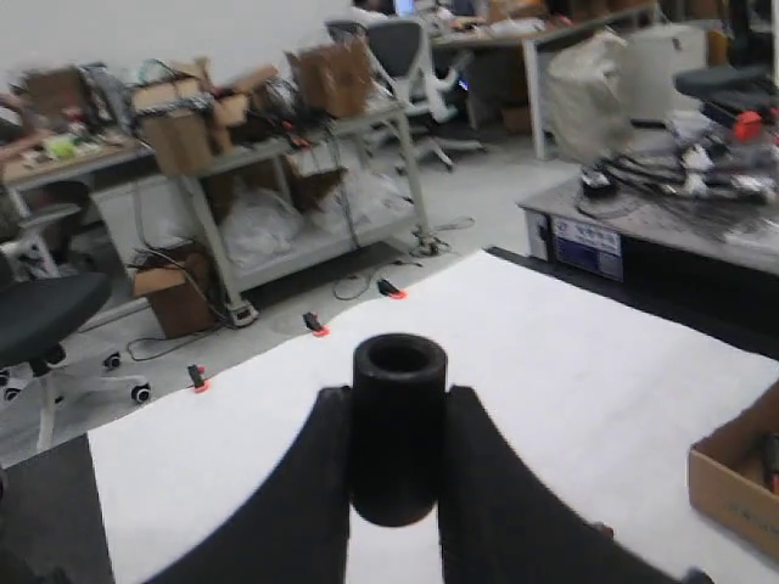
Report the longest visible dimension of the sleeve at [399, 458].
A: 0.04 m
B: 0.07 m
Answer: A
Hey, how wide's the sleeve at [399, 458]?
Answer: 0.02 m
